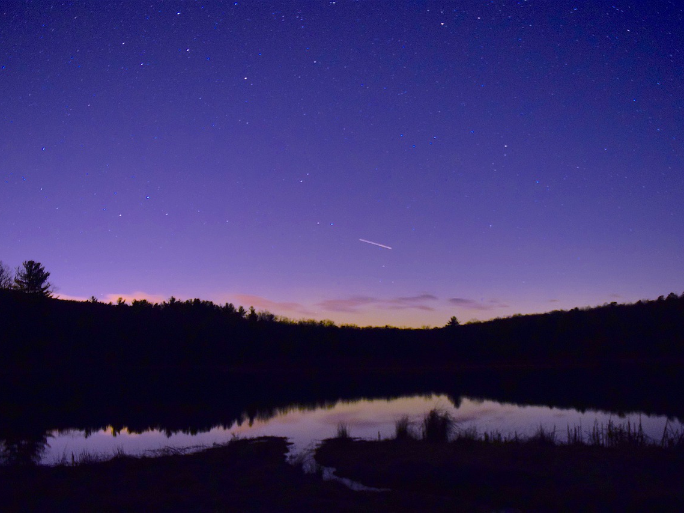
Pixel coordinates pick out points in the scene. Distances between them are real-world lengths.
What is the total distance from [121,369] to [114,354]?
3920 millimetres

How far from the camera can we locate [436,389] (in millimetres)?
43703

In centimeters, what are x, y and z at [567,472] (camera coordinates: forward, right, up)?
(1047, 487, -465)

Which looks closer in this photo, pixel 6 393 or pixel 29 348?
pixel 6 393

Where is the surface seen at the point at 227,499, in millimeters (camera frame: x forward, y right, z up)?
(9437, -2155, -4607)

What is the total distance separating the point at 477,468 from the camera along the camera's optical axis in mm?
11157

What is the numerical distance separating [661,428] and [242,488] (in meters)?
17.5

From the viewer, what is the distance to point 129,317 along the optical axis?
7880 centimetres

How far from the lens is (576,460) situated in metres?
11.7

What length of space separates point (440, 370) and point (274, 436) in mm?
49174

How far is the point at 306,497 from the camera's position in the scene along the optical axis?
377 inches

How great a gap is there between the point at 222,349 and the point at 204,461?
6297 cm

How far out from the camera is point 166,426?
24.2 m

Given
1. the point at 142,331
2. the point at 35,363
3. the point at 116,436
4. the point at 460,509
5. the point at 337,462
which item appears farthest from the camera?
the point at 142,331

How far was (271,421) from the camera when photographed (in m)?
25.6

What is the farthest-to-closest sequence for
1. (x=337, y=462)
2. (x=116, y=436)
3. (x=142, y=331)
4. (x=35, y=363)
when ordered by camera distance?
(x=142, y=331) > (x=35, y=363) > (x=116, y=436) > (x=337, y=462)

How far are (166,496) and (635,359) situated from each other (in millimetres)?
74086

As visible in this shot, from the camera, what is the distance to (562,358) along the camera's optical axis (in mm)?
75986

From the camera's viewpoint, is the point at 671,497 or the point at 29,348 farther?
the point at 29,348

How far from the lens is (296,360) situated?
75.3 metres

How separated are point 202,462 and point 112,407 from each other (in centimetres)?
2120

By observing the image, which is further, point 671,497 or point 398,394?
point 398,394

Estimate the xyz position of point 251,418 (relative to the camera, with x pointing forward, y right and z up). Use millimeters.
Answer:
(27071, -4916, -8821)
